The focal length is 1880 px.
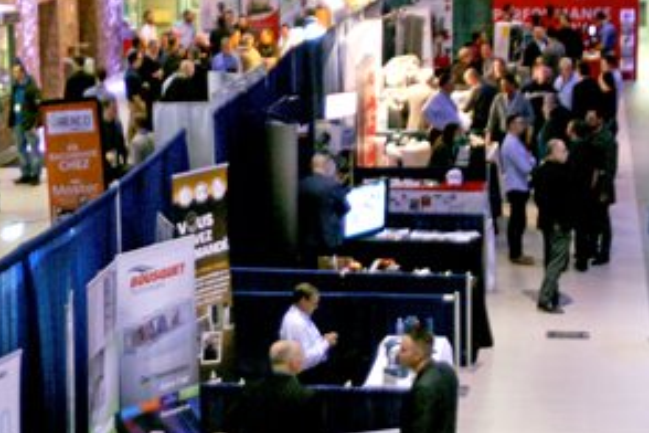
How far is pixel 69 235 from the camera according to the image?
395 inches

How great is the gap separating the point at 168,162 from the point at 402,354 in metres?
3.94

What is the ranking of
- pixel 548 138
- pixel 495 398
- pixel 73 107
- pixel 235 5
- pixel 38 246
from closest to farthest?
pixel 38 246, pixel 495 398, pixel 73 107, pixel 548 138, pixel 235 5

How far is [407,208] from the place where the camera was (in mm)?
16970

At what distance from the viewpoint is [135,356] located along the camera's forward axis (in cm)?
1076

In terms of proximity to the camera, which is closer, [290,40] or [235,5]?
[290,40]

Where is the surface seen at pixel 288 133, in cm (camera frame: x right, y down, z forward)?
(-30, -69, 1567)

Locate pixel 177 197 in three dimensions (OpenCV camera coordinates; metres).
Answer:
(-1.00, -0.13, 12.76)

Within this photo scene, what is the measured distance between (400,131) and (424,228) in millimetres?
5766

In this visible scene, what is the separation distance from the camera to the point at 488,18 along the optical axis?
34383 millimetres

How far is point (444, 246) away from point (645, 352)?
1820mm

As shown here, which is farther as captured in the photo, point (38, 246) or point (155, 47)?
point (155, 47)

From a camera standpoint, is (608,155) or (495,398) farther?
(608,155)

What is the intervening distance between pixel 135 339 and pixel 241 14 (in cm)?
2088

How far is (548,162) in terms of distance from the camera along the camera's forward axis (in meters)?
16.7

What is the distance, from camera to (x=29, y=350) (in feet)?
30.4

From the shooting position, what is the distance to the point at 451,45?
112 feet

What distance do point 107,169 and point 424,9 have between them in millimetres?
13188

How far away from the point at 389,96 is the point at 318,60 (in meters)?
4.45

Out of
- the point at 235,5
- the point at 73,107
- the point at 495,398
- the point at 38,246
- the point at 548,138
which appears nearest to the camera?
the point at 38,246

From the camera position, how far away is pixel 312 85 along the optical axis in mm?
19736

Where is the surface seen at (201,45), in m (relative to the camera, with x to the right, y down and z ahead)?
(-1.76, -2.45, 26.90)

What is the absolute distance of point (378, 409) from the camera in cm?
1148
